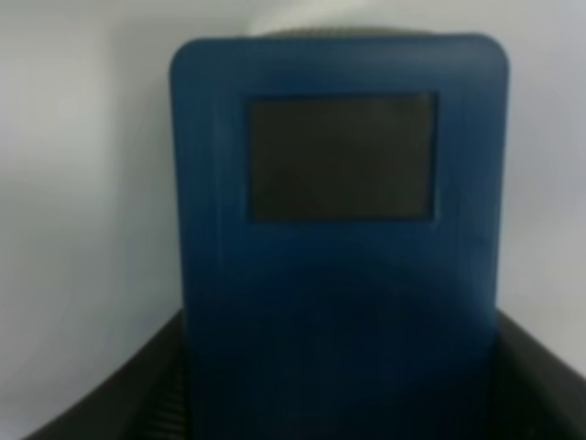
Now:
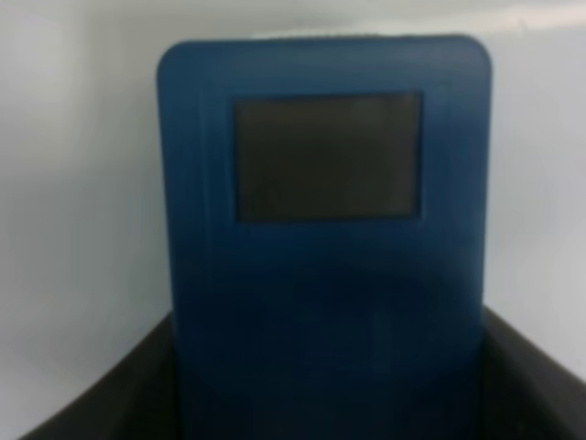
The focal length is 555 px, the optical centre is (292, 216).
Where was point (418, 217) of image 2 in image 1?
moved
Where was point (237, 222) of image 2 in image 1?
moved
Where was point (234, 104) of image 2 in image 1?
moved
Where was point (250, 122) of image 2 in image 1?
moved
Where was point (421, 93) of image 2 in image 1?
moved
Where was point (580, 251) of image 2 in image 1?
out of view
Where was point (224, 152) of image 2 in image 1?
moved
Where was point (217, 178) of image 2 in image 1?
moved
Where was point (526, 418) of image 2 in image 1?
on the gripper
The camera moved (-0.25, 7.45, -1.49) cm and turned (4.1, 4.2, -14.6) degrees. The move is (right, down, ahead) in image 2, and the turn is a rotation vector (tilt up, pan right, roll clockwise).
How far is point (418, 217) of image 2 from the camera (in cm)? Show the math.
Same point in image 1: it moved, so can't triangulate
Depth by eye: about 8.9 cm
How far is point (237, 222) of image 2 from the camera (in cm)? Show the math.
Same point in image 1: it moved, so can't triangulate
Depth by eye: about 8.9 cm
